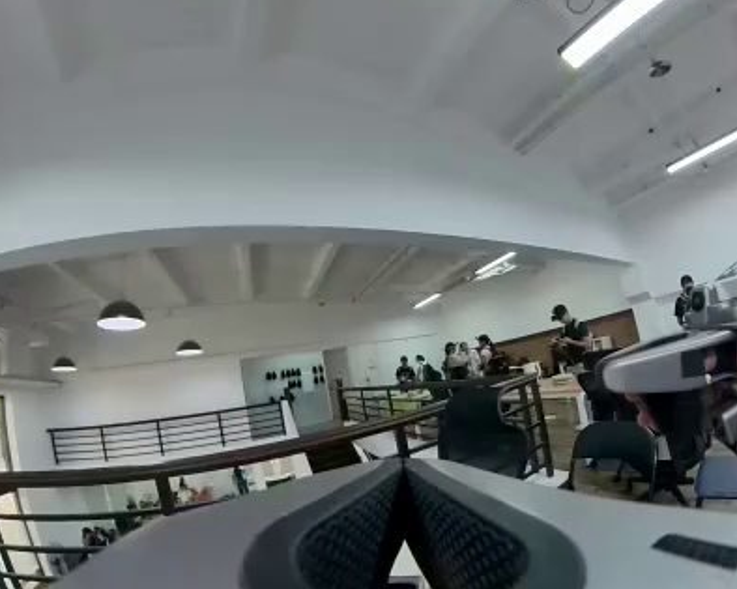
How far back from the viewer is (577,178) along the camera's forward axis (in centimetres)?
345.1

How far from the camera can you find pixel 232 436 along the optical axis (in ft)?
18.837

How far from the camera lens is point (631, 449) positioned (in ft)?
2.728

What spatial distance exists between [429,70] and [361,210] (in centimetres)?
160.3

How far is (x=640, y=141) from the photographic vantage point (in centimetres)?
259.1

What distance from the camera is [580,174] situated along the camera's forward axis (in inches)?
135.41

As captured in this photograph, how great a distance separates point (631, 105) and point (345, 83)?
315.1 centimetres

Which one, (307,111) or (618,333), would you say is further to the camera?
(618,333)

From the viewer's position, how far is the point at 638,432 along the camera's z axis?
2.685ft

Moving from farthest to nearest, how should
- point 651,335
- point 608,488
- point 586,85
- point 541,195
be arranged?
point 651,335 → point 541,195 → point 586,85 → point 608,488

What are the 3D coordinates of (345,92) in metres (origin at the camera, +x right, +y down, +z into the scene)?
(-0.230, -1.696, 2.140)

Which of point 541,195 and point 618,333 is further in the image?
point 618,333

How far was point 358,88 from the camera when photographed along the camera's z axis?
7.290 feet

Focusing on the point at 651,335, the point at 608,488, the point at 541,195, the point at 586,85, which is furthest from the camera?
the point at 651,335

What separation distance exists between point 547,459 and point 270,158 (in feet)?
9.926

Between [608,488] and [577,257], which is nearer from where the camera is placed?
[608,488]

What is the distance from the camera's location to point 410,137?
7.347ft

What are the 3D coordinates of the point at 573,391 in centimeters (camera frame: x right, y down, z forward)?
(194.1, 90.9, 216.4)

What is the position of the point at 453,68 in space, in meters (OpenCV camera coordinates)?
(0.699, -2.063, 2.126)

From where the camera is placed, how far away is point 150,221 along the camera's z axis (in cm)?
131.5

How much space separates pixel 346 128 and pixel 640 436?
8.572 ft

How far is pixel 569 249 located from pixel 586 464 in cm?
228.8

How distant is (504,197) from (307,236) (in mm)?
1924
